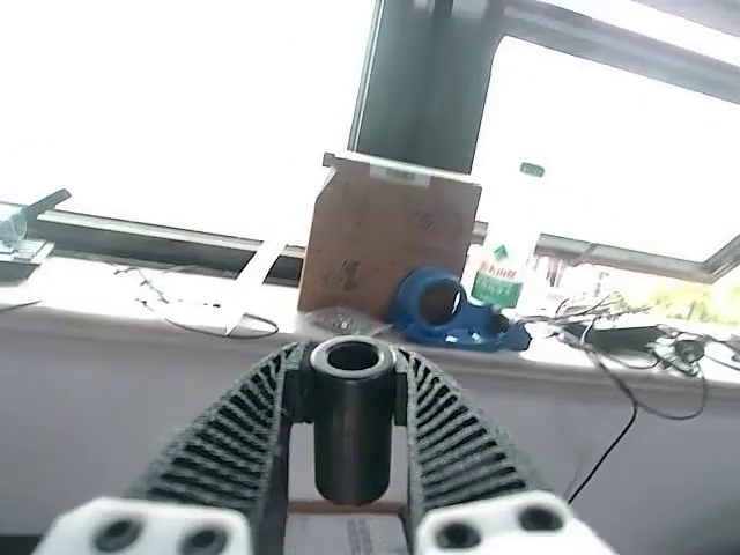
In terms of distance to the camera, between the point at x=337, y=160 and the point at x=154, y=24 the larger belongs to the point at x=154, y=24.
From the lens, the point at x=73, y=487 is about 56.1 cm away.
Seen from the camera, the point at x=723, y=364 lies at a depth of 71.9 cm.
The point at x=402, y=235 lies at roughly 64.3 cm from the camera.
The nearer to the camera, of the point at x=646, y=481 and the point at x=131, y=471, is the point at x=131, y=471.
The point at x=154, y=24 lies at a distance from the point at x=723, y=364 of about 94.6 cm.
